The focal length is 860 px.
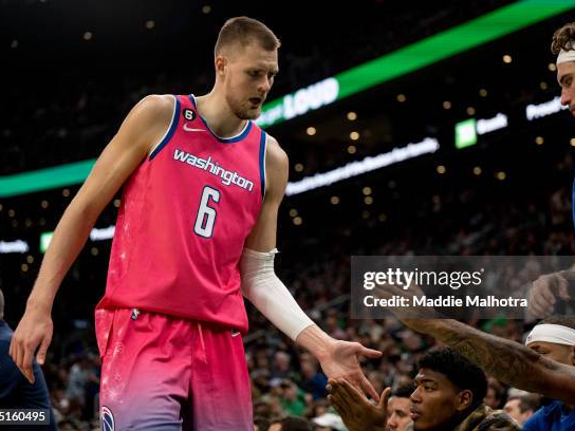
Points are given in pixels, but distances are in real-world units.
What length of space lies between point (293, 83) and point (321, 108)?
1.26m

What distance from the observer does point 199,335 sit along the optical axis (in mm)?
2832

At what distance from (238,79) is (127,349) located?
40.4 inches

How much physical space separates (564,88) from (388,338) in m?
9.78

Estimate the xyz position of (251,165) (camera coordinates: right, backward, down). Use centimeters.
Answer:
(-13, -311, -18)

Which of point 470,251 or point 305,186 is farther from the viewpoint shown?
point 305,186

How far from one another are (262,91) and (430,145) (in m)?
15.3

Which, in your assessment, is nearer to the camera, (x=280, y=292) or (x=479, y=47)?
(x=280, y=292)

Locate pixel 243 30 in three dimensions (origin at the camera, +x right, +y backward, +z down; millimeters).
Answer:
(-159, -3112, -673)

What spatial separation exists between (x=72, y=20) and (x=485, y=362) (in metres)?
24.8

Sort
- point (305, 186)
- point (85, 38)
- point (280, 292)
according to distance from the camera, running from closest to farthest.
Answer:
1. point (280, 292)
2. point (305, 186)
3. point (85, 38)

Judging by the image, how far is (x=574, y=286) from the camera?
10.1 feet

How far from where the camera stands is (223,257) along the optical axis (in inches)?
117

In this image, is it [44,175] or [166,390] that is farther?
[44,175]

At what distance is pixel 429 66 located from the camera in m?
17.1

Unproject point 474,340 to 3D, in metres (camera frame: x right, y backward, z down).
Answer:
(0.74, -3.40, 0.50)

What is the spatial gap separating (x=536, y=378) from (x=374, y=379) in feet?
25.3

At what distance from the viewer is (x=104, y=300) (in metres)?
2.89

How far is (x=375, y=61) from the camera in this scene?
18.1 m

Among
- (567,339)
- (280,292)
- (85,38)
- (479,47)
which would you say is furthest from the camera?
(85,38)

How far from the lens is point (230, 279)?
300cm

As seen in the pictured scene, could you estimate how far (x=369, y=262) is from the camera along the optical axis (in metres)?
3.40

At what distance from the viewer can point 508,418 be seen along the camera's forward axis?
4.33 metres
